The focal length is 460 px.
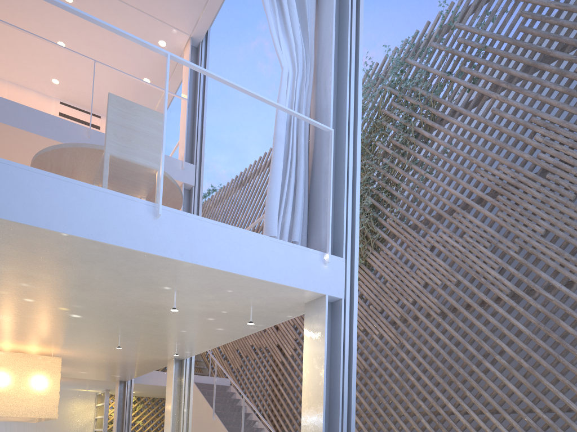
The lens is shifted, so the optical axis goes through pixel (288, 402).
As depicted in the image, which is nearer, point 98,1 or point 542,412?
point 542,412

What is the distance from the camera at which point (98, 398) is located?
6494 millimetres

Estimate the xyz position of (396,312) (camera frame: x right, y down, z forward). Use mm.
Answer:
(889, -736, 3802)

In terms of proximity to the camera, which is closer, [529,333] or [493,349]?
[529,333]

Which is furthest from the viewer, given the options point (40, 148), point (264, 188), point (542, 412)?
point (264, 188)

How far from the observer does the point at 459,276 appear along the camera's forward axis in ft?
11.1

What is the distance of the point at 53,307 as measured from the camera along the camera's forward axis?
2.10m

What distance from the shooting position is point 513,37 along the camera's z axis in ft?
10.6

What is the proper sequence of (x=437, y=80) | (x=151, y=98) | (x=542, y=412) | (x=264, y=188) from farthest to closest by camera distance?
1. (x=264, y=188)
2. (x=151, y=98)
3. (x=437, y=80)
4. (x=542, y=412)

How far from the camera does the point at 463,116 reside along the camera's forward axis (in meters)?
3.51

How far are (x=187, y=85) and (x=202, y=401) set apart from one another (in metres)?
2.92

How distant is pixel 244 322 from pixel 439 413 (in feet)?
6.22

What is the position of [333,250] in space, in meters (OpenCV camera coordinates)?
(0.18, -0.63, 1.91)

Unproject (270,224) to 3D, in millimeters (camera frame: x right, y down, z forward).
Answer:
(-69, -687, 1792)

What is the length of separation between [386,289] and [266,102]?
2411mm

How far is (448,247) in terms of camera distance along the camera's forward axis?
3.46 meters

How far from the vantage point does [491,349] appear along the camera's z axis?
3.14m

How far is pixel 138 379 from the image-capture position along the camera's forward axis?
5221mm

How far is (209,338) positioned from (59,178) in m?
1.39

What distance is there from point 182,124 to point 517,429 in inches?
131

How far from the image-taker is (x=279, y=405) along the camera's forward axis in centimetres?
498

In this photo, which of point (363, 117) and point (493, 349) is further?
point (363, 117)

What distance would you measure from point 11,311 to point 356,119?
70.3 inches
